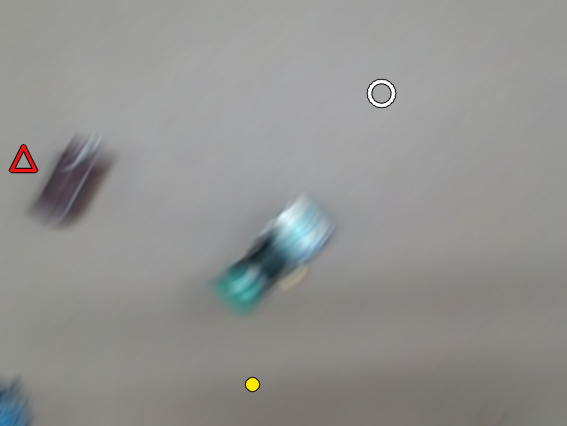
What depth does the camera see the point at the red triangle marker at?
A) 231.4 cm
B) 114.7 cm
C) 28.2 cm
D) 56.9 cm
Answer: D) 56.9 cm
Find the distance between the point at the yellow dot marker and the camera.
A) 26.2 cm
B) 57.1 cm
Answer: B) 57.1 cm
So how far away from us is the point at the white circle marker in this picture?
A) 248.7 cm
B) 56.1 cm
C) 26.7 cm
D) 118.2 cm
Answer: B) 56.1 cm
